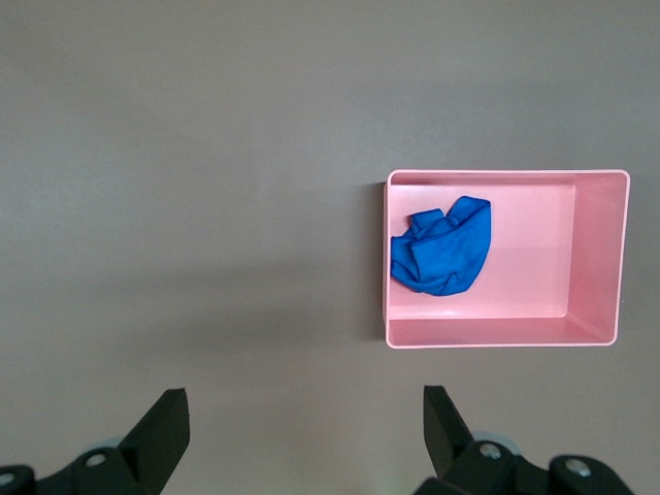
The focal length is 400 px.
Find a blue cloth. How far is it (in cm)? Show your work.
Pixel: (443, 249)
Edges: (391, 245), (489, 245)
Size in pixels = 489 - 391 = 98 px
True size ≈ 14.9 cm
Distance = focal length × true size / size in pixels = 400 × 14.9 / 98 = 60.8 cm
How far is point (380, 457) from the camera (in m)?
0.676
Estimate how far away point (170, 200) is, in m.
0.618
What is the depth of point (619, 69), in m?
0.596
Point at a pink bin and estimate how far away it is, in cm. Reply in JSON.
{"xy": [599, 257], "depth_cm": 57.2}
